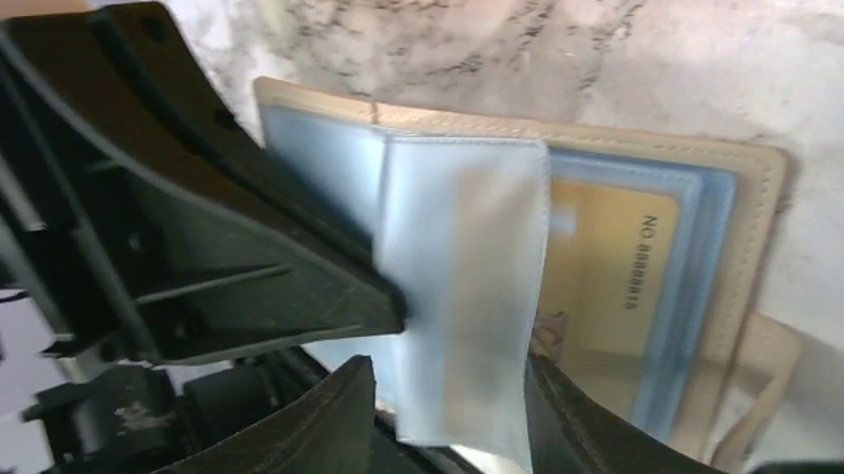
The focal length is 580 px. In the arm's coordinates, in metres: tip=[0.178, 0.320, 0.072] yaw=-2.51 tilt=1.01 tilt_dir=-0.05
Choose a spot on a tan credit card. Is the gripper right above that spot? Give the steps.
Tan credit card: pixel (611, 235)
Going straight down, the gripper lands at: (503, 349)
Offset right in the image: about 0.012 m
Offset up in the image: about 0.031 m
Image right, in the arm's axes = (cos(yaw), sin(yaw)) = (cos(-2.51), sin(-2.51)) = (-0.807, -0.590)
Image up, in the arm's axes = (-sin(yaw), cos(yaw)) = (0.590, -0.807)
Move = offset right * image right + offset up * image up = 0.012 * (-0.807, -0.590) + 0.031 * (0.590, -0.807) = (0.009, -0.032) m
Goal = tip + move = (0.178, 0.320) + (0.009, -0.032) = (0.187, 0.288) m
Length of the move = sqrt(0.009^2 + (-0.032)^2) = 0.033 m
Lined up (within 0.02 m)? 0.033 >= 0.02, so no
